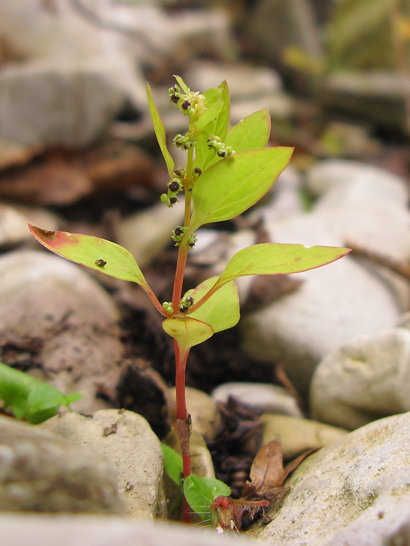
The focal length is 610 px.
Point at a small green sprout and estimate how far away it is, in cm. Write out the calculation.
Position in the image: (206, 200)
Edge pixels: (187, 518), (226, 85)
Apparent span = √((226 − 187)² + (518 − 85)²) = 435 px
Real span ≈ 6.1 cm
Distance from the camera = focal length × real span / apparent span = 610 × 6.1 / 435 = 8.6 cm
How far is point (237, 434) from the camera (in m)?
0.114
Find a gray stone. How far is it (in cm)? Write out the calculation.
Position in the image: (122, 453)
Edge pixels: (73, 413), (164, 514)
Apparent span = √((164 − 73)² + (514 − 413)²) = 136 px
Real span ≈ 2.1 cm
Distance from the camera = focal length × real span / apparent span = 610 × 2.1 / 136 = 9.4 cm
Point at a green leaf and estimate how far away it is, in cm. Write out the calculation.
Position in the image: (277, 260)
Edge pixels: (224, 269), (349, 249)
Apparent span = √((349 − 224)² + (269 − 249)²) = 127 px
Real span ≈ 1.7 cm
Distance from the camera = focal length × real span / apparent span = 610 × 1.7 / 127 = 8.2 cm
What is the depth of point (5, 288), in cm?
12.8
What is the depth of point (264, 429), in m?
0.116
